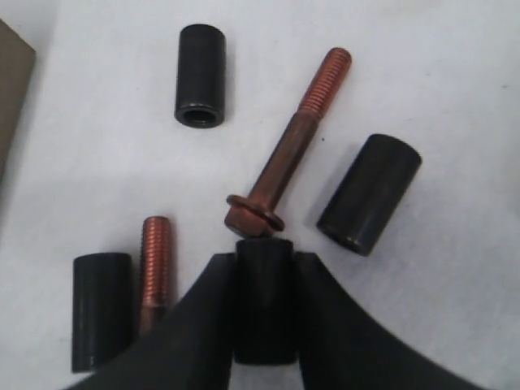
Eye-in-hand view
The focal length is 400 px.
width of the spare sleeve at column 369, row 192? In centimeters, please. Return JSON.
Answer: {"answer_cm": 1.6}
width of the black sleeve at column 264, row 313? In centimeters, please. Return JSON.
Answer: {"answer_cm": 1.5}
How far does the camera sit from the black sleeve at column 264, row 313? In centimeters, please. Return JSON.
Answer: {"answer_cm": 10.5}
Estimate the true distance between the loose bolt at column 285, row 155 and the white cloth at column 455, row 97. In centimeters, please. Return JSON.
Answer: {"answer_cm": 5.8}
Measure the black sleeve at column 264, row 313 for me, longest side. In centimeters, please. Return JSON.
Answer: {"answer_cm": 3.2}
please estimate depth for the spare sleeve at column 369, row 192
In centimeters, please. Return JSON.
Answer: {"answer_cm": 11.3}
